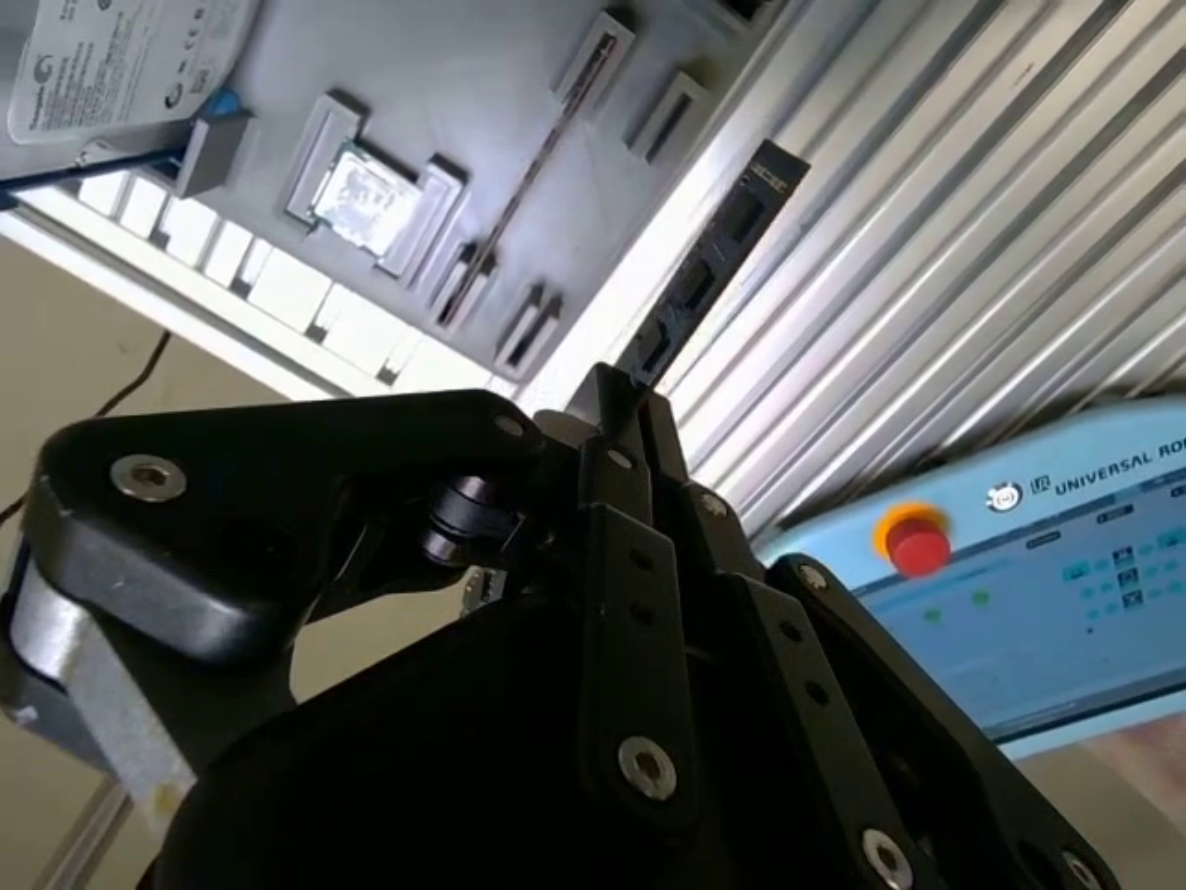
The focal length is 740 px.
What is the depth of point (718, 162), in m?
0.32
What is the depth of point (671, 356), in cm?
14.9
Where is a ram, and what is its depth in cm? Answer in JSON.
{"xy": [714, 251], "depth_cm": 14.3}
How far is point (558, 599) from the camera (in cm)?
9.1
